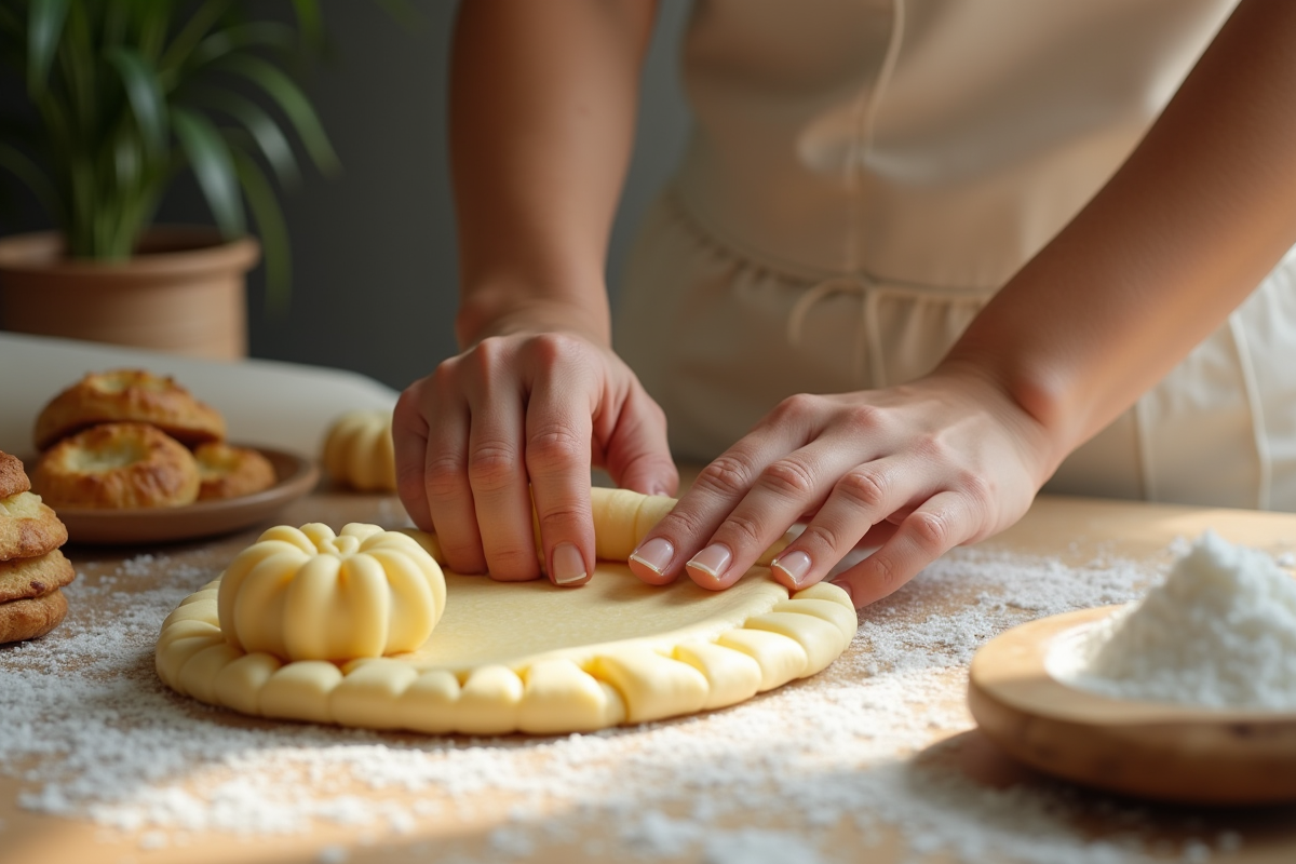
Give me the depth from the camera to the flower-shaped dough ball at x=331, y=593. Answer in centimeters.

About 69.1 cm

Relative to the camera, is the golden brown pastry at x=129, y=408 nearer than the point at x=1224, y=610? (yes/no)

No

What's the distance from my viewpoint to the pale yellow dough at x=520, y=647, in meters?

About 0.713 m

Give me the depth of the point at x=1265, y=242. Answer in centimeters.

About 82.2 cm

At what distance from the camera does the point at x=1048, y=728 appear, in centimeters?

About 60.0 cm

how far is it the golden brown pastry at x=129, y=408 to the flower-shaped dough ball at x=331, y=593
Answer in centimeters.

About 26.1 cm

